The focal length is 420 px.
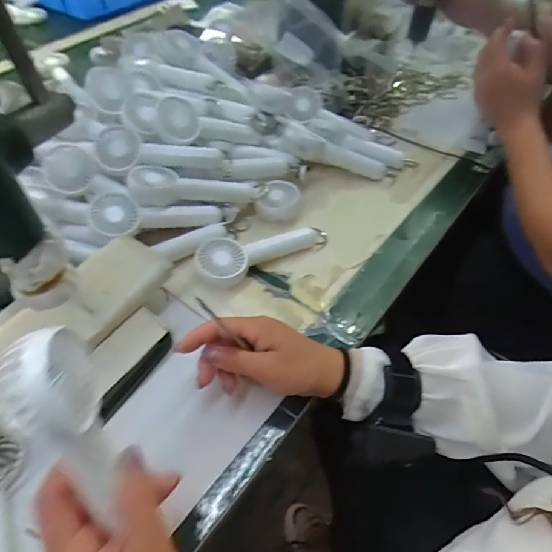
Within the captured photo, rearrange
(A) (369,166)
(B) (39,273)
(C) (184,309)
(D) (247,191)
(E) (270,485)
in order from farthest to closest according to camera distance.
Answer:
(E) (270,485) → (A) (369,166) → (D) (247,191) → (C) (184,309) → (B) (39,273)

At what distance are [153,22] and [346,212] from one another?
574 millimetres

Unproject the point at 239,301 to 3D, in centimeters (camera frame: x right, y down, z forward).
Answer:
(-4.0, 2.8, 46.1)

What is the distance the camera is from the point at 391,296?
18.45 inches

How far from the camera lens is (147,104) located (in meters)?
0.520

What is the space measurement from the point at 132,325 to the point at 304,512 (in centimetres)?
61.3

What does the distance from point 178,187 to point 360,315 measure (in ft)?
0.851

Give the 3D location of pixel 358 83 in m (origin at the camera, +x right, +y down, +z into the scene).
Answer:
(0.133, -0.312, 0.674)

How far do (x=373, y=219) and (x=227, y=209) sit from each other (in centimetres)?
19.2

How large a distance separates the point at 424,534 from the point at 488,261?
0.444m

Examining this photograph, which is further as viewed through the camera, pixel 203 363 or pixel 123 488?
pixel 203 363

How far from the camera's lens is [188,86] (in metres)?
0.594

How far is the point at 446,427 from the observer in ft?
1.196

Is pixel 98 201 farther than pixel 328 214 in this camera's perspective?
No

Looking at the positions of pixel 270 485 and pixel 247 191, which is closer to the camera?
pixel 247 191

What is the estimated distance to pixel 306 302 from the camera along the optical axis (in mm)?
462

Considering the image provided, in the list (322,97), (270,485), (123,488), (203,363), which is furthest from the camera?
(270,485)

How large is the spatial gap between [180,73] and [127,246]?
0.295m

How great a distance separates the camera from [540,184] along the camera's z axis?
52.3 centimetres

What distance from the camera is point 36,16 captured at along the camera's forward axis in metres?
0.937

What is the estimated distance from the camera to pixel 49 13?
100.2cm

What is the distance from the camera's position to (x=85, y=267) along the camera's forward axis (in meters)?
0.420

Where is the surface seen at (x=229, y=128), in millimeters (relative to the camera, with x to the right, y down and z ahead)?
(-60, -192, 543)
